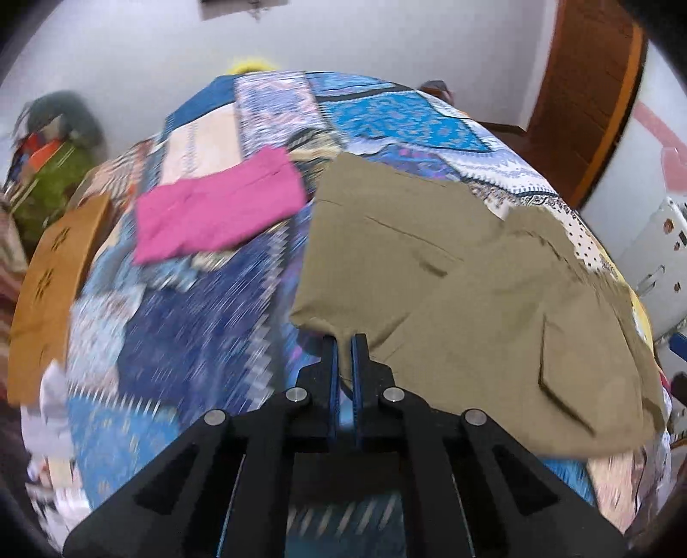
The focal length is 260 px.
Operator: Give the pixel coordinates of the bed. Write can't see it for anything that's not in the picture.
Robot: <180, 344>
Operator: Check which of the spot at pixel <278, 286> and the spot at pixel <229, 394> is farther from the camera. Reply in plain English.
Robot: The spot at pixel <278, 286> is deeper.
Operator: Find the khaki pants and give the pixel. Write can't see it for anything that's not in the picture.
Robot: <472, 301>
